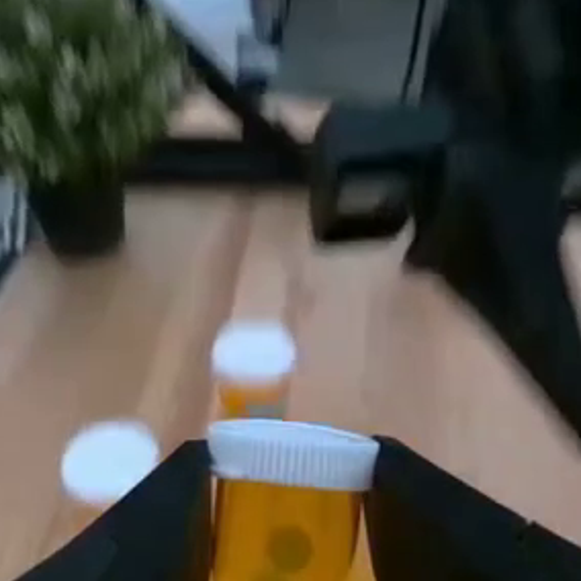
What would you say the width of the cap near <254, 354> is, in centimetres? 4.4 cm
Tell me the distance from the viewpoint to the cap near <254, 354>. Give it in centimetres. 35.6 cm
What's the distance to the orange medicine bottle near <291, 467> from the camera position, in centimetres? 9.4 cm
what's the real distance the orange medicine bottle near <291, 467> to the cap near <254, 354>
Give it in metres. 0.263 m
